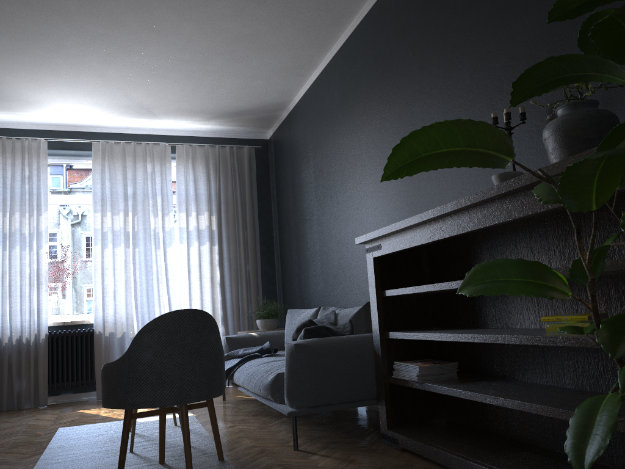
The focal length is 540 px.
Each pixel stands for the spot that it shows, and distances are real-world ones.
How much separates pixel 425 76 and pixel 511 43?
2.53 ft

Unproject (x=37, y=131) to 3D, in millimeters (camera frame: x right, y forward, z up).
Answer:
(-3017, 5939, 1224)

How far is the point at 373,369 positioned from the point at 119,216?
152 inches

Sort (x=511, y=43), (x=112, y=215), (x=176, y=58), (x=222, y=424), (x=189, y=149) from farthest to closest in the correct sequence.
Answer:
1. (x=189, y=149)
2. (x=112, y=215)
3. (x=176, y=58)
4. (x=222, y=424)
5. (x=511, y=43)

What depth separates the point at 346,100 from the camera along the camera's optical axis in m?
4.45

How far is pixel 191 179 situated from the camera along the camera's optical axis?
246 inches

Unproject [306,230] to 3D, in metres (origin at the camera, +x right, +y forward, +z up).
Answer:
(-0.06, 5.49, 0.13)

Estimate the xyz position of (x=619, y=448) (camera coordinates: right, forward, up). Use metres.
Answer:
(1.14, 2.01, -0.76)

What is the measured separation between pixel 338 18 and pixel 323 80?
2.66 feet

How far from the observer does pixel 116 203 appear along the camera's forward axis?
5900 mm

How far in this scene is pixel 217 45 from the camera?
449 cm

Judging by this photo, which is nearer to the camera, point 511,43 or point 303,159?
point 511,43

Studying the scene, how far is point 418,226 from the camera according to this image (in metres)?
2.61

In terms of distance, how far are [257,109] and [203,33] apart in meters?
1.67

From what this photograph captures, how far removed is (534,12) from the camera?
8.00 ft

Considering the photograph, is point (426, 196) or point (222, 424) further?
point (222, 424)

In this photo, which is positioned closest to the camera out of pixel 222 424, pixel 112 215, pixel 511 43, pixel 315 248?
pixel 511 43

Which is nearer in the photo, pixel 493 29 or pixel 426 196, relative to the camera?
pixel 493 29

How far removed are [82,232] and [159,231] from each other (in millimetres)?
904

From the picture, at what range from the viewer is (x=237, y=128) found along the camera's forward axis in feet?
21.3

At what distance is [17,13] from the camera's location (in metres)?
3.85

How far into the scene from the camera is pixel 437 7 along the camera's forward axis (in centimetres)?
317

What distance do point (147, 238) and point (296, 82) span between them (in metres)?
2.34
